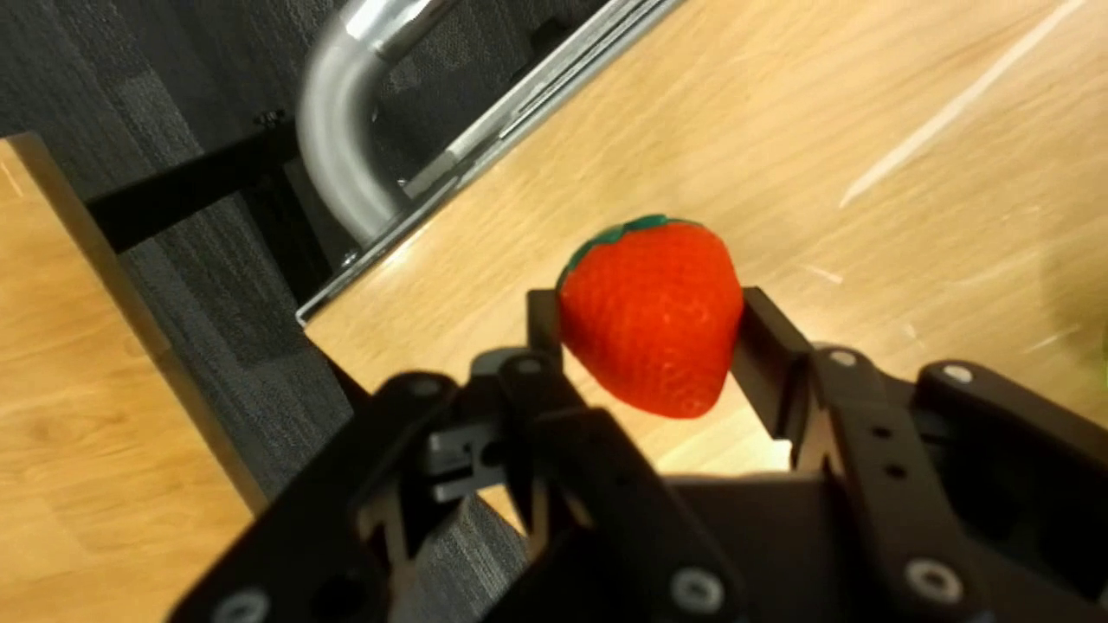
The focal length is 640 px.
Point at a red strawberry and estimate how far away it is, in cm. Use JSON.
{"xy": [647, 284], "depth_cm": 14.7}
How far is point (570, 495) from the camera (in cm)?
8.5
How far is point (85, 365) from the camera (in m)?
0.414
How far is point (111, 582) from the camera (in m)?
0.505
